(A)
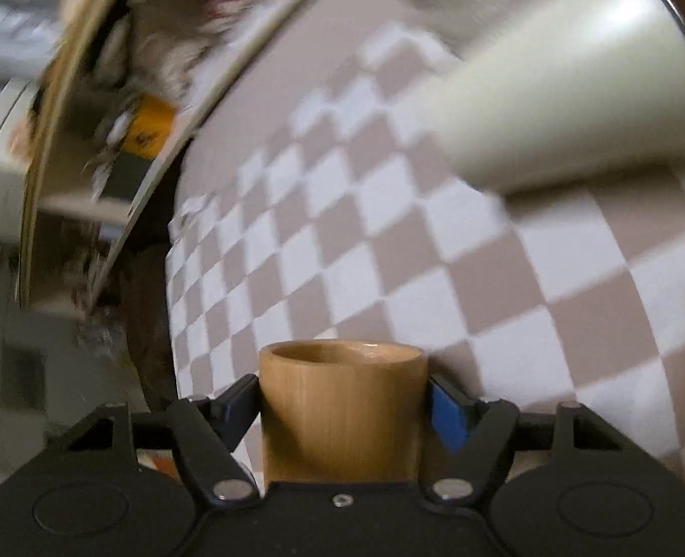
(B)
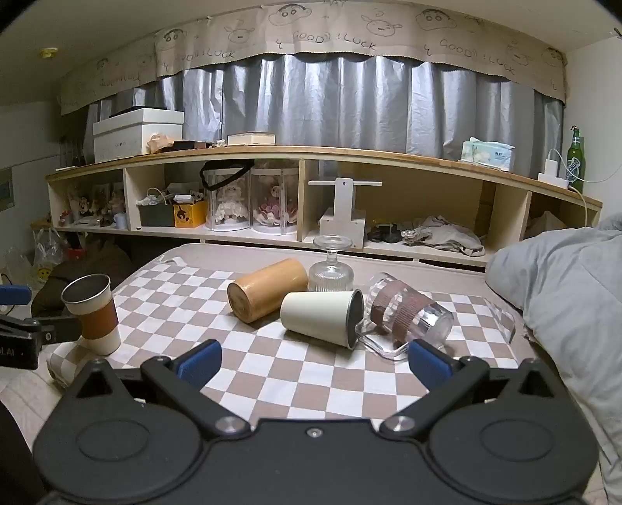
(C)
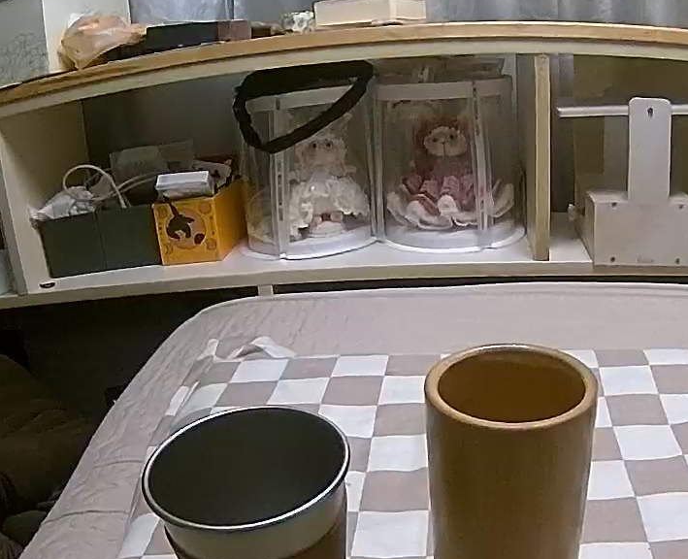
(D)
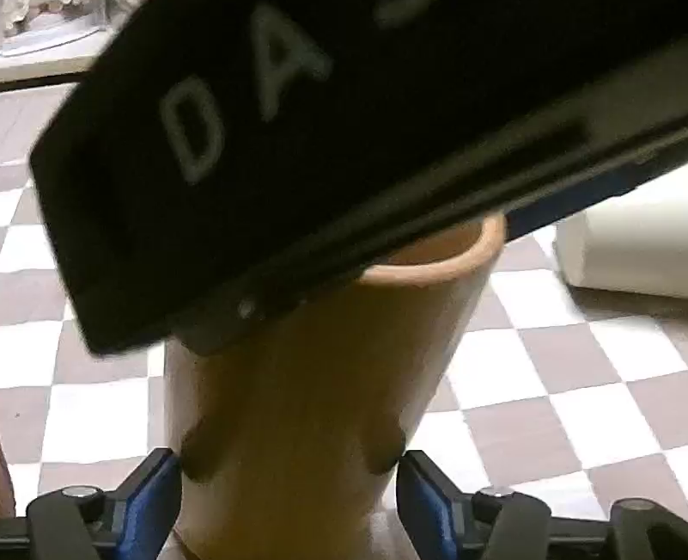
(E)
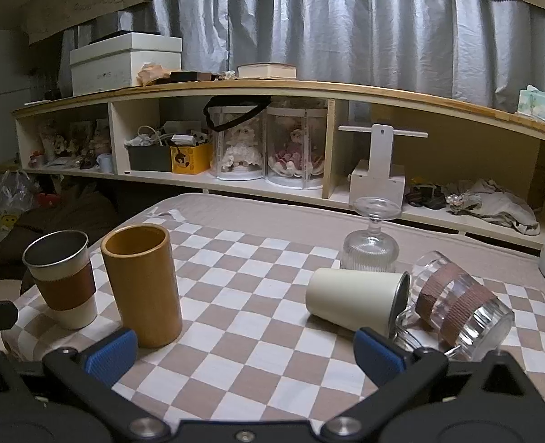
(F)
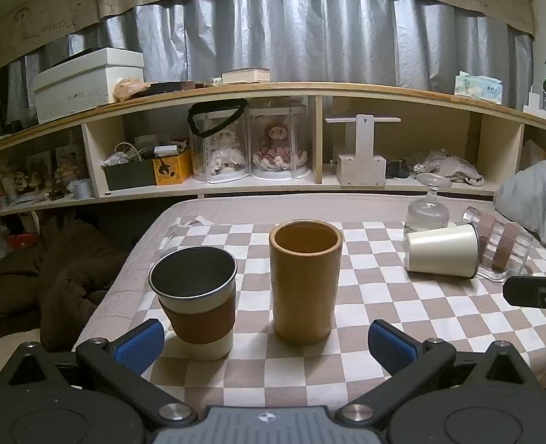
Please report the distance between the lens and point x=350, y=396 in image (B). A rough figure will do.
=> Approx. 13in
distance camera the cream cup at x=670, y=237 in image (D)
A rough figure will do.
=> Approx. 11in
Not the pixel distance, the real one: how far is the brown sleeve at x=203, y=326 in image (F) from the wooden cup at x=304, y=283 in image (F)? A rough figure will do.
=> Approx. 4in
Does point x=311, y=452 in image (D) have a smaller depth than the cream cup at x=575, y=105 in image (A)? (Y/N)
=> N
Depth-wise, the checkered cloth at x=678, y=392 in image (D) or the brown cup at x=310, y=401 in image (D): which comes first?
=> The brown cup
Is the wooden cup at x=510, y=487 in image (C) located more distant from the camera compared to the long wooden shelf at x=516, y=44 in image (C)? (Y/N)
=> N
